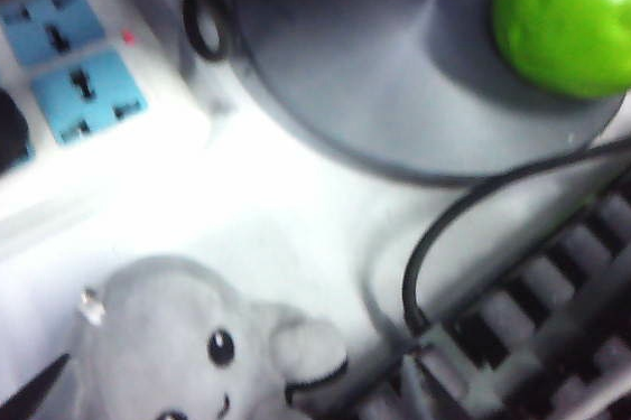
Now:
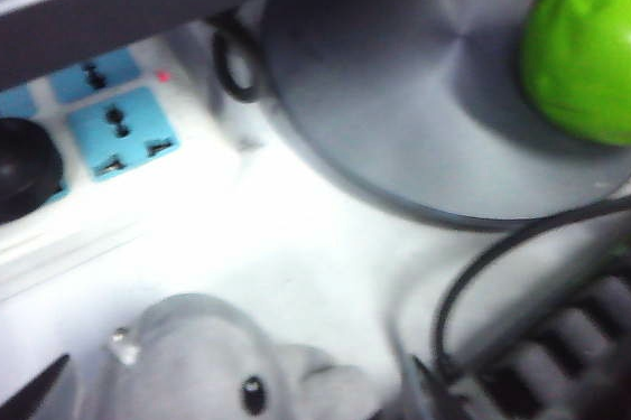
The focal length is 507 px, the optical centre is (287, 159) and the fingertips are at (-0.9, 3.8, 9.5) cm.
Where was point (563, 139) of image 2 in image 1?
[535, 94]
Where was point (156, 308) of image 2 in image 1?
[126, 270]
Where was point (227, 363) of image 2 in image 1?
[194, 318]
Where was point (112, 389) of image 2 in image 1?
[80, 348]
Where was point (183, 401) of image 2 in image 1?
[149, 357]
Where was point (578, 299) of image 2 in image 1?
[545, 247]
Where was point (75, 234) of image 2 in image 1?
[44, 201]
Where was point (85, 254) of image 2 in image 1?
[56, 222]
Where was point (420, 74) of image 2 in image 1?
[394, 31]
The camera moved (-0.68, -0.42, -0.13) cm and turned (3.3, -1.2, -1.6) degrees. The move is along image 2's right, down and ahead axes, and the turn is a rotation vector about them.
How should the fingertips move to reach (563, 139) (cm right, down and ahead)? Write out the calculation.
Match in image 1: (535, 94)
Lens distortion: small, but the parallax is too slight for a reliable depth
Depth ~ 22.7 cm
Right of the camera ~ 12.2 cm
Down from the camera ~ -0.9 cm
Offset = (right, down, depth) - fingertips = (12.2, -0.9, 22.7) - (-0.9, 3.8, 9.5) = (13.1, -4.7, 13.2) cm
Would closing now pinch that exact spot? no
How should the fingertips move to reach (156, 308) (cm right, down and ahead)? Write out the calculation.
Match in image 1: (126, 270)
Lens distortion: small
Corrected for the turn = (126, 270) rotated by (-3.3, 1.2, 1.6) degrees = (132, 296)
Shift in x = 132 - 156 = -24 px
Pixels from centre = 132 - 287 = -155 px
Depth = (focal length * move right - pixels from centre * move ahead) / shift = (507 * (-0.68) - (-155) * (-0.13)) / (-24) = (-344.76 - 20.15) / (-24) = -364.91 / (-24) = 15.2 cm
Right of the camera = (x - centre x) * depth / focal length = (156 - 287) * 15.2 / 507 = -3.9 cm
Down from the camera = (y - centre y) * depth / focal length = (308 - 159) * 15.2 / 507 = 4.5 cm
Offset = (right, down, depth) - fingertips = (-3.9, 4.5, 15.2) - (-0.9, 3.8, 9.5) = (-3.0, 0.7, 5.7) cm
Would closing now pinch that exact spot? no
